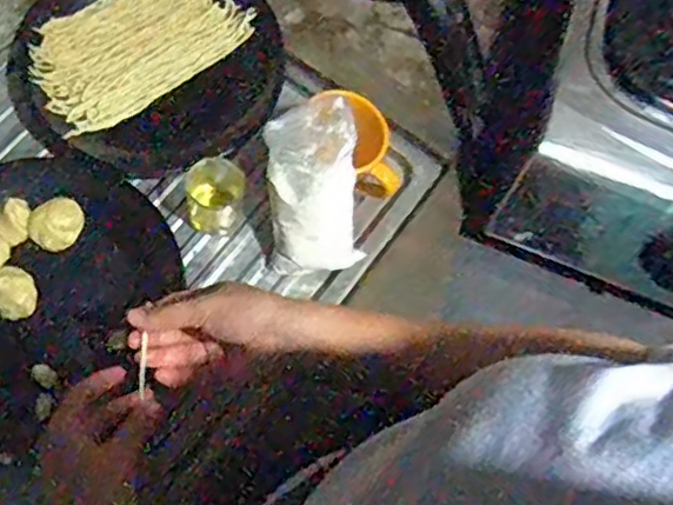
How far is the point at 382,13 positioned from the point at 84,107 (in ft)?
1.07

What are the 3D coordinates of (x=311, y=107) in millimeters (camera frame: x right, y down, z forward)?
(-23, -122, 613)

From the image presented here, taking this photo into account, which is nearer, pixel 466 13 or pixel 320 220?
pixel 320 220

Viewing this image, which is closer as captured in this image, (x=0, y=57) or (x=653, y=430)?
(x=653, y=430)

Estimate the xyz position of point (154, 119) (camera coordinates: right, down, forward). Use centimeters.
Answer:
(-17.8, -13.0, 68.8)

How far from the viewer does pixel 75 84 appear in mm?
669

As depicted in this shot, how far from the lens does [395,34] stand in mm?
767

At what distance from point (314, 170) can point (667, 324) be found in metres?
0.34

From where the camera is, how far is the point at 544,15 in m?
0.74

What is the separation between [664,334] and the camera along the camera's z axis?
0.72 meters

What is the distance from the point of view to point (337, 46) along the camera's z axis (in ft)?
2.46

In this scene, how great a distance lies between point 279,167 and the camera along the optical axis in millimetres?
612

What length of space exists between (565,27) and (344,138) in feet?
0.87

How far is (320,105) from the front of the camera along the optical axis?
23.93 inches

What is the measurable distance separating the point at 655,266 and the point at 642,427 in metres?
0.46

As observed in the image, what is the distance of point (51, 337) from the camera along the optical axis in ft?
1.93

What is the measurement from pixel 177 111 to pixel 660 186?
424 millimetres

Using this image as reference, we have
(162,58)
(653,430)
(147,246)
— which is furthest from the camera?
(162,58)

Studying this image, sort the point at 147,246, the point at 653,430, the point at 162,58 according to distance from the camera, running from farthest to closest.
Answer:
1. the point at 162,58
2. the point at 147,246
3. the point at 653,430

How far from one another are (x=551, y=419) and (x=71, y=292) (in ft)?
1.44

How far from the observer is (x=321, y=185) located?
0.62 metres

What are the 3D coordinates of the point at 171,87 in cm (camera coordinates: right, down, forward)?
(-16.4, -16.3, 69.8)

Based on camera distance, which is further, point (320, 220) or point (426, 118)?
point (426, 118)
